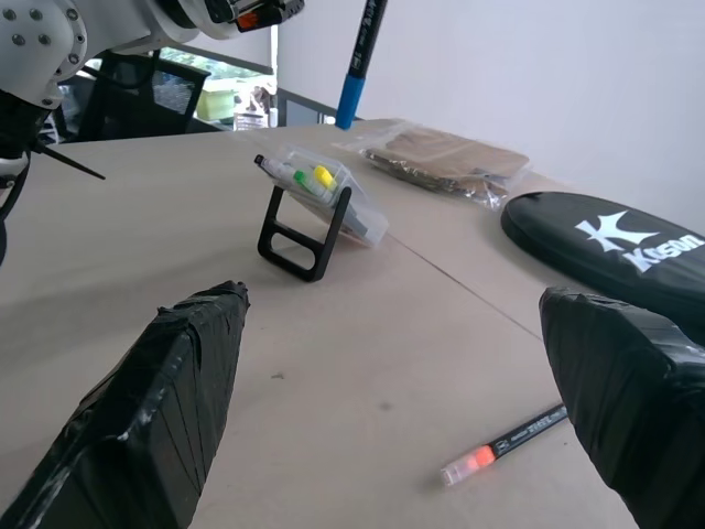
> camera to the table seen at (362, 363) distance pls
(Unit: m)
0.290 m
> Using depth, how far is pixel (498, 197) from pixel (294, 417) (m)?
0.395 m
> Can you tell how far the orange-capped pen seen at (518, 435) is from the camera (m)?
0.248 m
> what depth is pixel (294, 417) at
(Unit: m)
0.251 m
